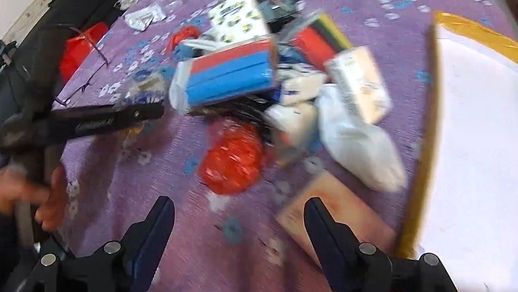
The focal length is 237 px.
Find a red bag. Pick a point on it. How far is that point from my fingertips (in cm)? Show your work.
Where the fingertips would meet: at (239, 202), depth ≈ 12.9 cm
Red bag: at (236, 158), depth ≈ 19.4 cm
Ahead = object depth - fingertip depth = 19.4 - 12.9 = 6.5 cm
Right of the fingertips ≈ -0.2 cm
Down from the fingertips ≈ -1.9 cm
Total distance = √(ahead² + right² + down²) = √(6.5² + (-0.2)² + (-1.9)²) = 6.8 cm
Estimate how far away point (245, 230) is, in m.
0.19
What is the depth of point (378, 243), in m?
0.13
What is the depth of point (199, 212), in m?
0.21
